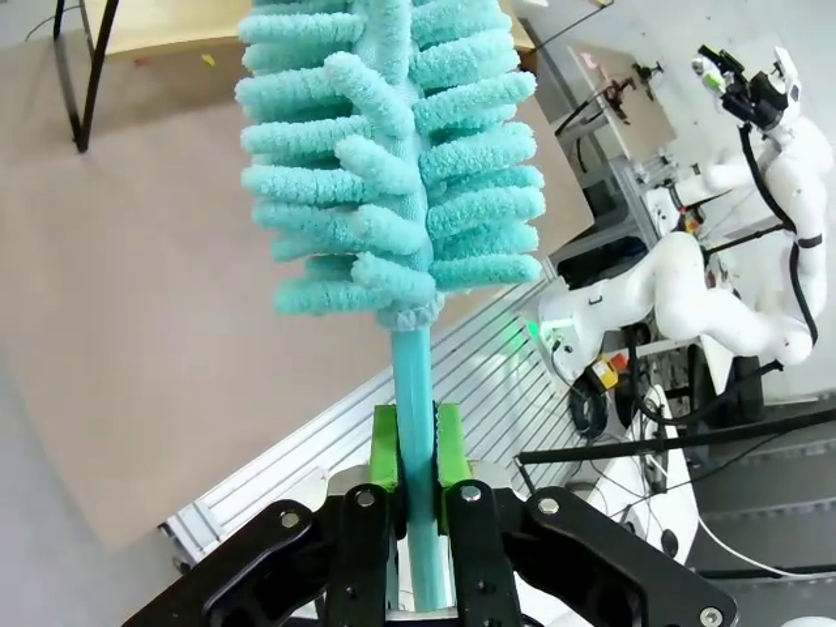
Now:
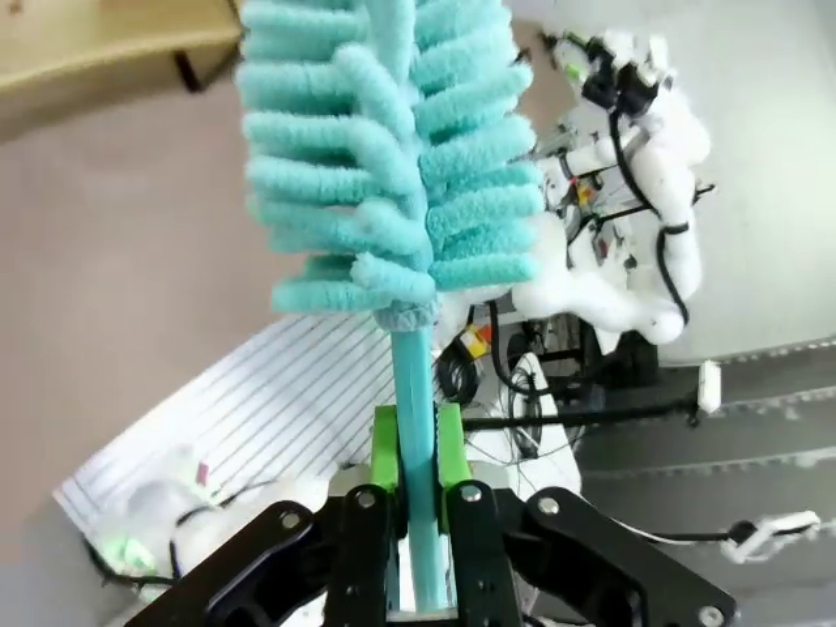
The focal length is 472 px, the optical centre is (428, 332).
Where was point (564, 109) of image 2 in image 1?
[664, 141]
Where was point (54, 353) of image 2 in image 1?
[187, 359]
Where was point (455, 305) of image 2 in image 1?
[591, 331]
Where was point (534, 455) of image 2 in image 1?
[664, 489]
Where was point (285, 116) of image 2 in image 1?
moved
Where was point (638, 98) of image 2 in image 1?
[770, 109]
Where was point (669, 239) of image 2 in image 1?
[803, 254]
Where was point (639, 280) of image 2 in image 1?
[768, 301]
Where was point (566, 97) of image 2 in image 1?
[663, 129]
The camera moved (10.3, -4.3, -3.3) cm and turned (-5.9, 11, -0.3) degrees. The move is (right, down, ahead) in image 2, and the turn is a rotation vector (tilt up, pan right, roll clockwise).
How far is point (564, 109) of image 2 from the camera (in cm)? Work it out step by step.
In image 1: (664, 141)
Lens distortion: too large to triangulate
Estimated depth ≈ 243.6 cm
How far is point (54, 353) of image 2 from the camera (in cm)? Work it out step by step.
In image 1: (187, 359)
Lens distortion: too large to triangulate
Estimated depth ≈ 44.5 cm
